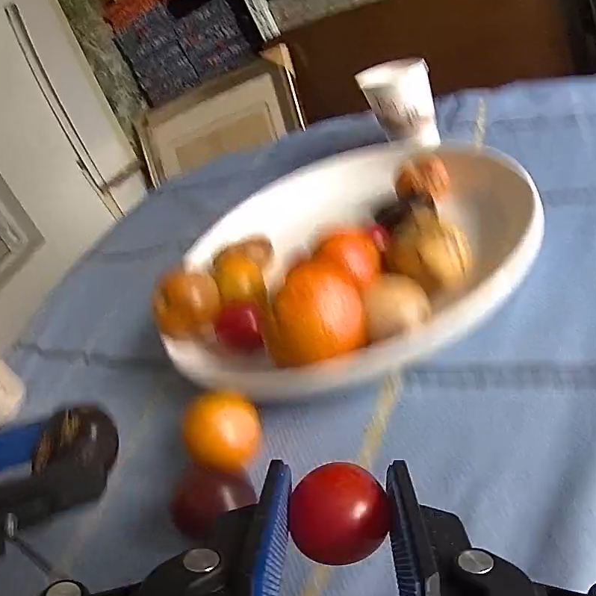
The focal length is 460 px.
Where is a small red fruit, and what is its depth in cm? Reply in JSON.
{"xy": [238, 323], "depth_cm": 26.0}
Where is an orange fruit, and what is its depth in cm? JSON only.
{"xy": [222, 427], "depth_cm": 20.9}
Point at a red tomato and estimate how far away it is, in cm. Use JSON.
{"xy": [337, 514], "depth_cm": 10.9}
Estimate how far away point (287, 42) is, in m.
1.13
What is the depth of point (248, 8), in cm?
108.1
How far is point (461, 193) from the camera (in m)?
0.31
